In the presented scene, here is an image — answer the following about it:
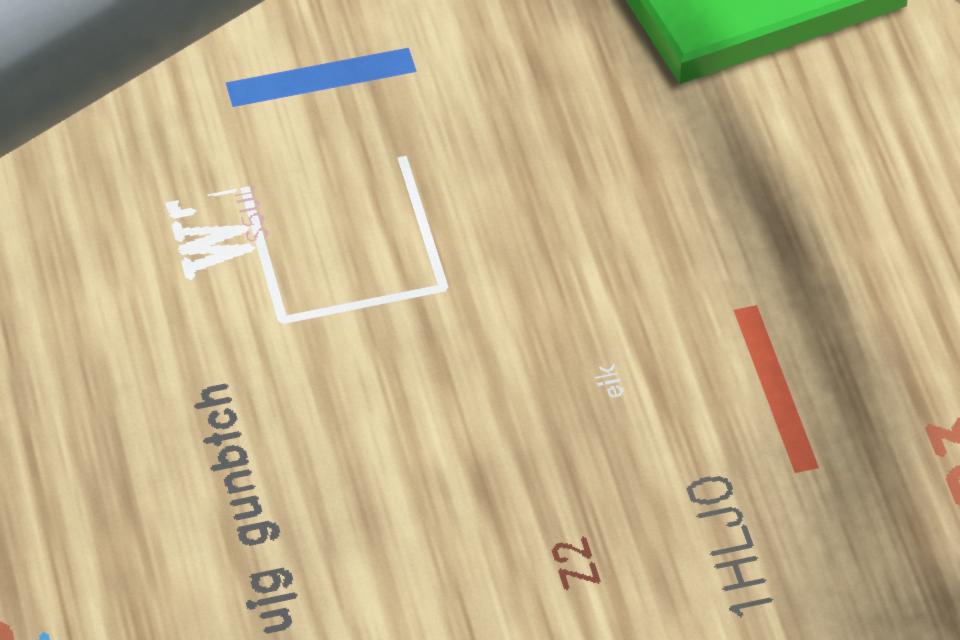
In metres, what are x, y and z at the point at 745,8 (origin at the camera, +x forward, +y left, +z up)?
(1.411, -0.094, 0.110)

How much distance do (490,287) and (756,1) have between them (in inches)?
5.99

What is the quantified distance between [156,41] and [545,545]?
57.4cm

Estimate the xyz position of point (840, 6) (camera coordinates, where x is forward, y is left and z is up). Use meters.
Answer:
(1.414, -0.128, 0.111)

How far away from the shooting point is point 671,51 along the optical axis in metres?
1.403

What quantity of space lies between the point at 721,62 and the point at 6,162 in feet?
0.833

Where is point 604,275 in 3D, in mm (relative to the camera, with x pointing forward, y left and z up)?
(1355, -42, 15)

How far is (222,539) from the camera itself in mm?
1287

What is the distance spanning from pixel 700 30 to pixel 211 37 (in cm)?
17.5

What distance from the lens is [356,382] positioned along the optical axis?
4.353ft

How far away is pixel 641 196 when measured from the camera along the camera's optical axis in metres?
1.377

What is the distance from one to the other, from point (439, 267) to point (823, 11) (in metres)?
0.172

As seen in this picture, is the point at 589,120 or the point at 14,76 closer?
the point at 14,76

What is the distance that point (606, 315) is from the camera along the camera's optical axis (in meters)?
1.344

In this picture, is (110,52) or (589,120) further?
(589,120)

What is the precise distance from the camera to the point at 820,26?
141.6 cm

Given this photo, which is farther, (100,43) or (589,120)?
(589,120)

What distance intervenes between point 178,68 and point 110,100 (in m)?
0.028

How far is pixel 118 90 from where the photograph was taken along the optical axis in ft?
4.623

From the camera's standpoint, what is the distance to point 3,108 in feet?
2.380

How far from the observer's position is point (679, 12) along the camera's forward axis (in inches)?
55.53
